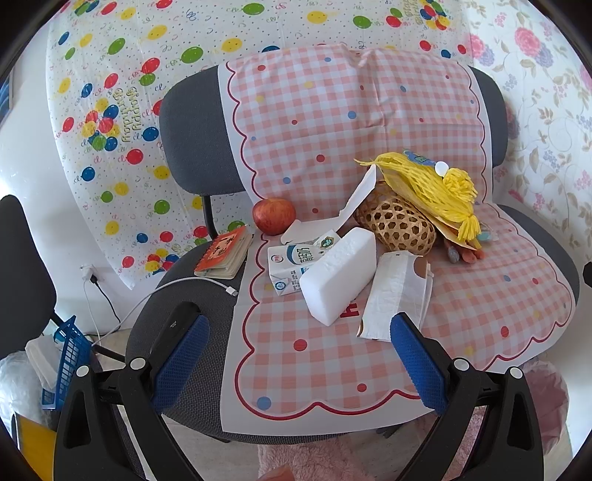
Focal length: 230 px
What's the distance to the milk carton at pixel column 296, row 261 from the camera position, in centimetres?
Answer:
30.0 centimetres
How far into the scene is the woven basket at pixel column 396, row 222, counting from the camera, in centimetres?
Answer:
29.0 centimetres
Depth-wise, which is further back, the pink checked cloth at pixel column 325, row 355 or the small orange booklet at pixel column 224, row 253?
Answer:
the small orange booklet
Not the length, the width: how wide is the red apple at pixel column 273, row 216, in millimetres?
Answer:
81 millimetres
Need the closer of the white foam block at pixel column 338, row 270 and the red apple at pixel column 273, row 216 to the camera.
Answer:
the white foam block
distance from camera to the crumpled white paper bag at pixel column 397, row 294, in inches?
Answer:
9.6 inches
